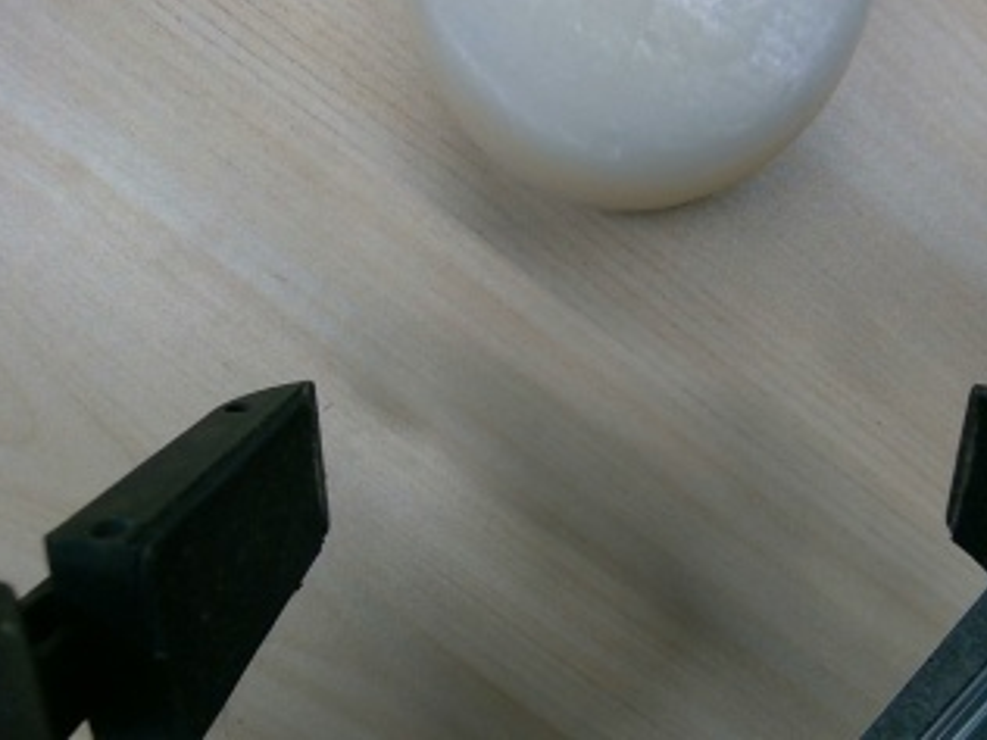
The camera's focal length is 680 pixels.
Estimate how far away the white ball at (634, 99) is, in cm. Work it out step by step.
Physical span ≈ 5.1 cm
Edge pixels: (445, 99), (826, 99)
Span in pixels = 826 - 445 = 381 px
Distance from the camera = focal length * physical span / span in pixels = 680 * 5.1 / 381 = 9.1 cm
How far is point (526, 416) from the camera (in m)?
0.130
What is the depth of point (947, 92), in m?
0.124
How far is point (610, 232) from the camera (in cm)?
12.6
